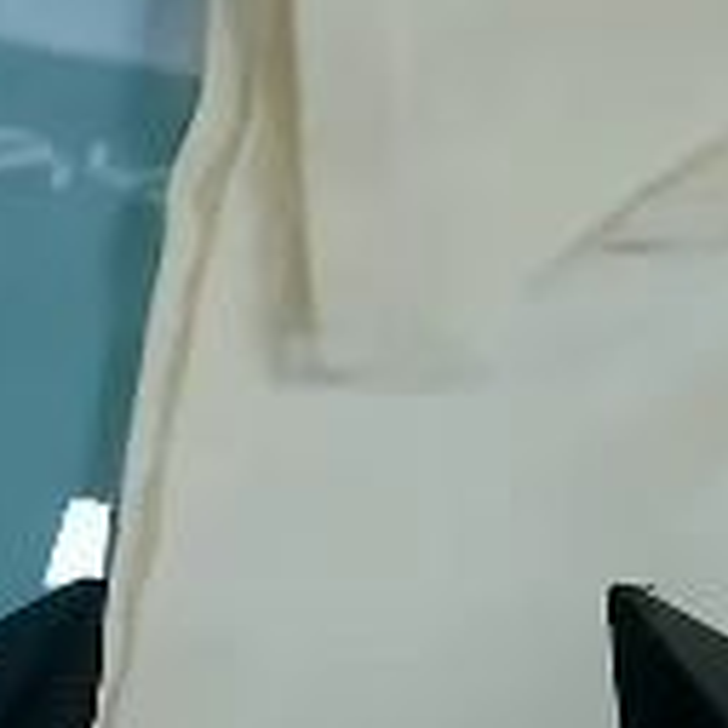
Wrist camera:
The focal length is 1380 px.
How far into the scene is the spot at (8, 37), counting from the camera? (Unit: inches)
roughly 8.2 inches
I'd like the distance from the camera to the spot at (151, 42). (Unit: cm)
roughly 22.1 centimetres
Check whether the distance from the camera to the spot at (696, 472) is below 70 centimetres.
yep
